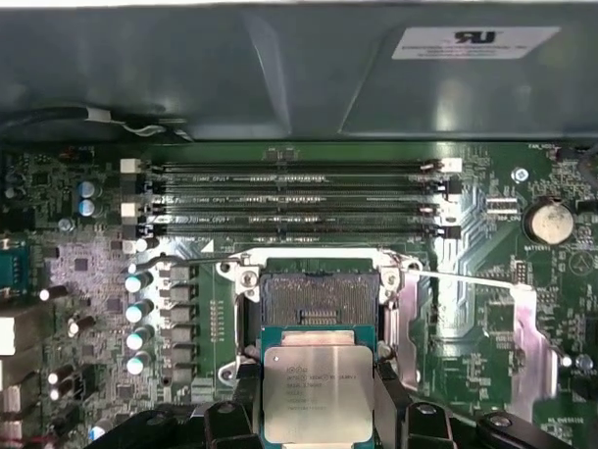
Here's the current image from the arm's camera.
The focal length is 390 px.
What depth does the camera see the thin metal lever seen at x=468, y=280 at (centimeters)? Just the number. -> 19.2
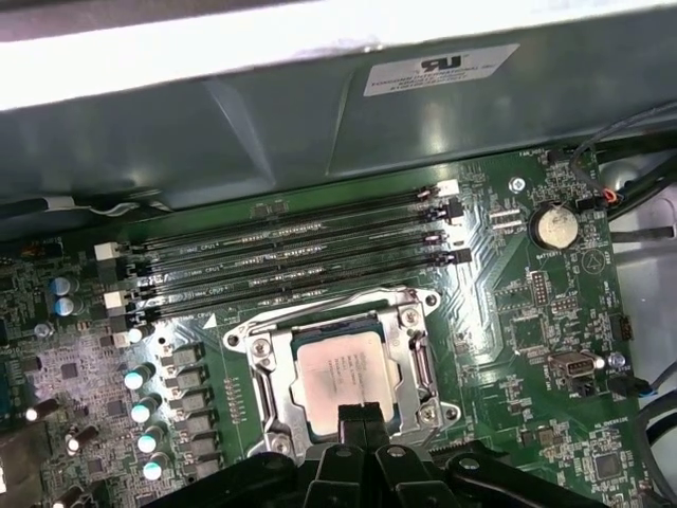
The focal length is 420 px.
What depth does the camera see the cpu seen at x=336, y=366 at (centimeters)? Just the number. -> 18.9
